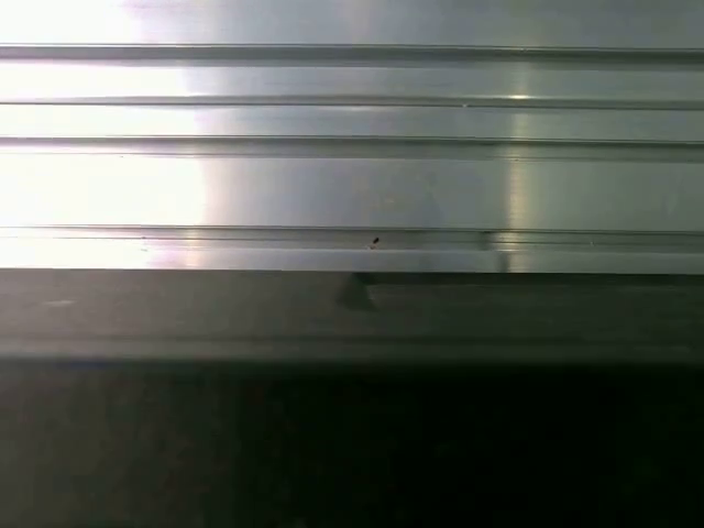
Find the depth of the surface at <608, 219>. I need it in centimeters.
20.7 centimeters
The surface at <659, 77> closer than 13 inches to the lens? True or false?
true
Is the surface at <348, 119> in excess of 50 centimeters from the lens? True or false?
false
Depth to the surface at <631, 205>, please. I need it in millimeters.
205 millimeters
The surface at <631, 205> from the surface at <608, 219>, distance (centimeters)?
1.2 centimeters
